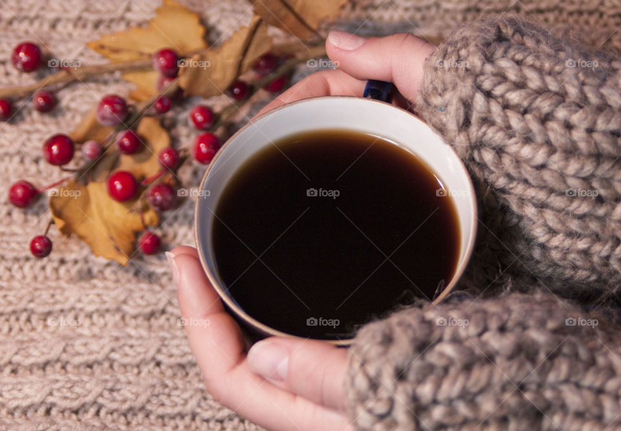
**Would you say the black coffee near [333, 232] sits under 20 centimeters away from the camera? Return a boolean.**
false

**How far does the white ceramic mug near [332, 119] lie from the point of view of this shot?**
approximately 30.0 centimeters

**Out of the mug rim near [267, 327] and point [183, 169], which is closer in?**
the mug rim near [267, 327]

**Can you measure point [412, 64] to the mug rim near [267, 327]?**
approximately 12.5 centimeters

